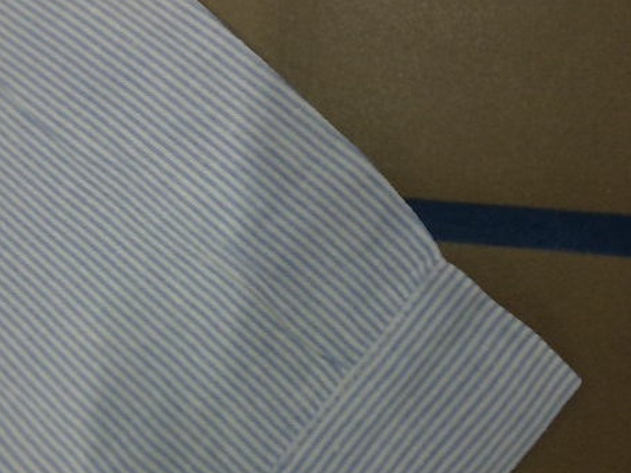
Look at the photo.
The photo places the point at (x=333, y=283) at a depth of 158mm.
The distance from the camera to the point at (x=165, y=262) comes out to 163mm.
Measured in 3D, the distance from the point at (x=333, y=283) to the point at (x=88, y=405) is 69mm.
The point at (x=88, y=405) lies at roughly 157mm from the camera.
